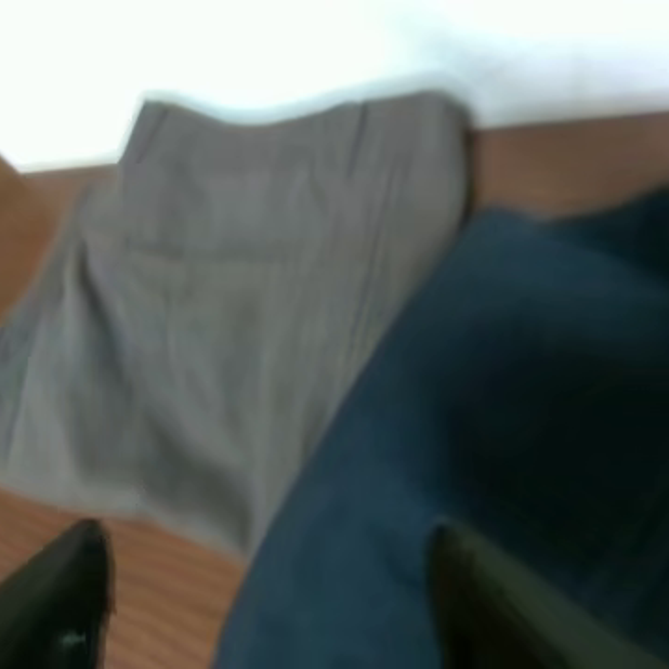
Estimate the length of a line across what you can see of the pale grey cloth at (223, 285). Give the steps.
Physical span: about 26.1 cm
Opposite edges: (80, 509), (338, 107)
Apparent span = sqrt((338 - 80)^2 + (509 - 107)^2) = 478 px
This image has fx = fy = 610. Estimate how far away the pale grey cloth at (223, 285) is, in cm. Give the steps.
Distance = focal length * physical span / apparent span = 610 * 26.1 / 478 = 33.3 cm
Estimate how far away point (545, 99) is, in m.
0.325
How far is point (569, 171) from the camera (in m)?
0.315
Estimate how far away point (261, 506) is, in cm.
28.0
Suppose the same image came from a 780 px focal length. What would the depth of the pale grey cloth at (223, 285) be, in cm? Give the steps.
Distance = focal length * physical span / apparent span = 780 * 26.1 / 478 = 42.6 cm
